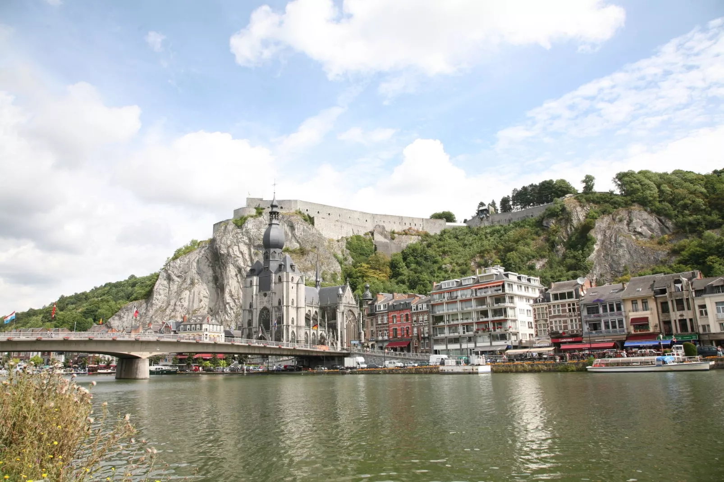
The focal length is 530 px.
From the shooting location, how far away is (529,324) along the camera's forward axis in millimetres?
66125

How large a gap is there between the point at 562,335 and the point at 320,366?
1340 inches

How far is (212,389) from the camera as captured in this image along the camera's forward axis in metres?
40.6

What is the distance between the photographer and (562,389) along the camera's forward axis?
96.7ft

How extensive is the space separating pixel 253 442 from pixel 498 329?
51134 mm

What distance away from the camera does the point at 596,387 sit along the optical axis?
1153 inches

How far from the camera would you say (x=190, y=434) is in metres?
18.4

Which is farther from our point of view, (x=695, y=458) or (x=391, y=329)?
(x=391, y=329)

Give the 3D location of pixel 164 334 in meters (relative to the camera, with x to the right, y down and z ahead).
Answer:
(-20.19, 9.62, 53.94)

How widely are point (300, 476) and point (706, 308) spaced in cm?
4991

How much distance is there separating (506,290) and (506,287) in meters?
0.41

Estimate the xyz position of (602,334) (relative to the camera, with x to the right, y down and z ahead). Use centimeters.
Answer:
(2598, 1007, 5700)

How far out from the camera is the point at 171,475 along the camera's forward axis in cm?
1262

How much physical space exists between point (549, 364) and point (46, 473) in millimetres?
45874

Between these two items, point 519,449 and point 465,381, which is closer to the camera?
point 519,449

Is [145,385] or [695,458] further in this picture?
[145,385]

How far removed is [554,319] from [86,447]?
195 ft

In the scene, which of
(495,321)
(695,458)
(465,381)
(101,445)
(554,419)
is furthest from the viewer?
(495,321)

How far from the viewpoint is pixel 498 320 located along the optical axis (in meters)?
64.0

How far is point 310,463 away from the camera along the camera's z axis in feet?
45.2

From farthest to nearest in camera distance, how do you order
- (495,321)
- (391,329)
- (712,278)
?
(391,329) → (495,321) → (712,278)

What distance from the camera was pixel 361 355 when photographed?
232 ft

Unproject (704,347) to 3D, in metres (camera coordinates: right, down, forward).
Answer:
(29.04, 9.03, 44.62)
